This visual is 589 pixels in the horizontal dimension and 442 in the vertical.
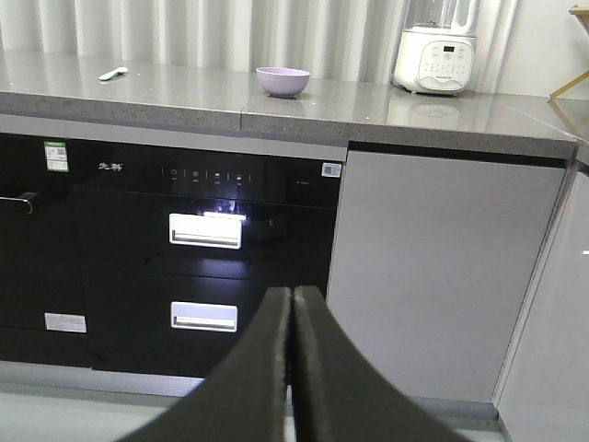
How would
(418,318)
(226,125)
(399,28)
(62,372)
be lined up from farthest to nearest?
(399,28) → (62,372) → (418,318) → (226,125)

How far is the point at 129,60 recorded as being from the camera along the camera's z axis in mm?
1533

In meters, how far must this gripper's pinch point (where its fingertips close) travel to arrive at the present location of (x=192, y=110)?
0.871

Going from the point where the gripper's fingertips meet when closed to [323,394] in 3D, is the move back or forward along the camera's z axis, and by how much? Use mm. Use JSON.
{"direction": "back", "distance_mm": 49}

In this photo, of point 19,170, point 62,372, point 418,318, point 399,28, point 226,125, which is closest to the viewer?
point 226,125

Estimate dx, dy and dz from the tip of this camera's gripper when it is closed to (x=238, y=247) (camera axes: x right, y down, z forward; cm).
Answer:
(-13.0, 6.4, 95.7)

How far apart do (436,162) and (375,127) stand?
153 mm

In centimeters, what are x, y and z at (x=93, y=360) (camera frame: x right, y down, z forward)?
(-53.6, 40.9, 123.5)

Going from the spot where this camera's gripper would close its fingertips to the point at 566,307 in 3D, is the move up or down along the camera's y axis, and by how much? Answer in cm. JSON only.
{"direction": "down", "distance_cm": 17.3}

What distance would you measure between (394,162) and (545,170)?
31.3 cm

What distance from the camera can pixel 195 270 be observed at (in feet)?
3.624

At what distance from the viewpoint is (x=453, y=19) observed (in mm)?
1317

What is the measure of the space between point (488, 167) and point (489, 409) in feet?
2.277

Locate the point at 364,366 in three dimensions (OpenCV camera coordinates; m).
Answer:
(0.012, 0.028, 0.081)

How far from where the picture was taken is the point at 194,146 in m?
0.981

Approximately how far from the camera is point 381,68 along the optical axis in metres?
1.548

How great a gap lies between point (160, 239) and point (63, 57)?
77.8cm

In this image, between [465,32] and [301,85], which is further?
[465,32]

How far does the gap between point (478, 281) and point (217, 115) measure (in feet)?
2.310

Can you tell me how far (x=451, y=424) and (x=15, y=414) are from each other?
118.0 cm

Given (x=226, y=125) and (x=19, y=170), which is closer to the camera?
(x=226, y=125)

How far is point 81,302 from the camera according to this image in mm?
1155

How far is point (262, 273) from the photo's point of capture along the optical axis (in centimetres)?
110.2

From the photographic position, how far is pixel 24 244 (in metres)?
1.091

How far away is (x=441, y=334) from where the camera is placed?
1148 millimetres

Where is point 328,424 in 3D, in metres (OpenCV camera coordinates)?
(0.005, 0.029, 0.063)

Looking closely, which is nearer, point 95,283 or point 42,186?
point 42,186
